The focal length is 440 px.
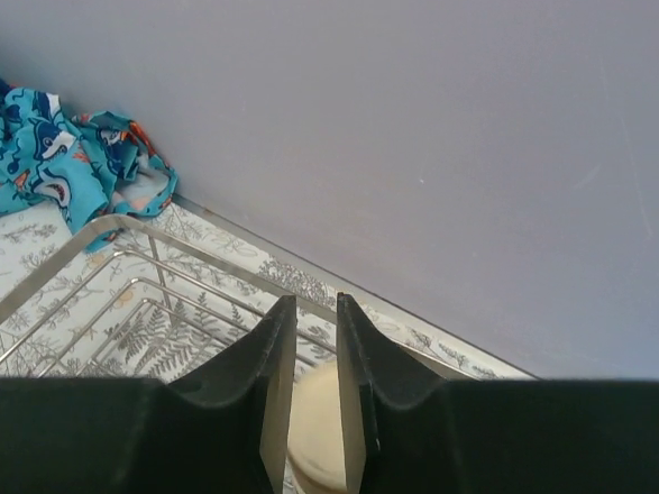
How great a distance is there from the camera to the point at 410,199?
1.039 ft

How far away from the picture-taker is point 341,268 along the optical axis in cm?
40.8

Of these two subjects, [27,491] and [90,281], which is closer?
[27,491]

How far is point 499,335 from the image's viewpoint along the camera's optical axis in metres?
0.354

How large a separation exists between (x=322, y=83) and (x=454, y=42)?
0.093m

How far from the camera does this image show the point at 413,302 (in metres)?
0.383

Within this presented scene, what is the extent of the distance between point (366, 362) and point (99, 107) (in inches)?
19.24

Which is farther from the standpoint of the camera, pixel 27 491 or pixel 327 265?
pixel 327 265

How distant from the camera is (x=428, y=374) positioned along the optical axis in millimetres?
82

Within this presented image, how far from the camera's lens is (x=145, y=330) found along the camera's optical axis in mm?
373

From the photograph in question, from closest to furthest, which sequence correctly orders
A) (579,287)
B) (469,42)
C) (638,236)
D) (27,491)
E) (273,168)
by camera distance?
(27,491) < (469,42) < (638,236) < (579,287) < (273,168)

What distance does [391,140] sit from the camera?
29.2 cm

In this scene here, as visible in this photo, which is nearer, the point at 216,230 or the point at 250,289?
the point at 250,289

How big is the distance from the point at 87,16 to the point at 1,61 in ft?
0.761

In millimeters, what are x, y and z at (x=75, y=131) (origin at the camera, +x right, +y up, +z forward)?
(-272, 123, 462)

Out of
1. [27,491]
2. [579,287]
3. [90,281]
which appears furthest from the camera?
[90,281]

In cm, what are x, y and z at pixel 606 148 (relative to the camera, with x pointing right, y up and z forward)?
(13.9, 4.9, 22.3)

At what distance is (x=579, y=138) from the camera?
226 mm

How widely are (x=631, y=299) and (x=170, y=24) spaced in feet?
1.213

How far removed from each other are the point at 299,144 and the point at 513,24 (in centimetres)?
17.5

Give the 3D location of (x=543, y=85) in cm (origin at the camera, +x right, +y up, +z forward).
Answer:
(10.5, 7.9, 21.8)

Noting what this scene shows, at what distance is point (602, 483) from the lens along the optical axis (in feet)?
0.099

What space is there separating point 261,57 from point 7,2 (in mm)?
313
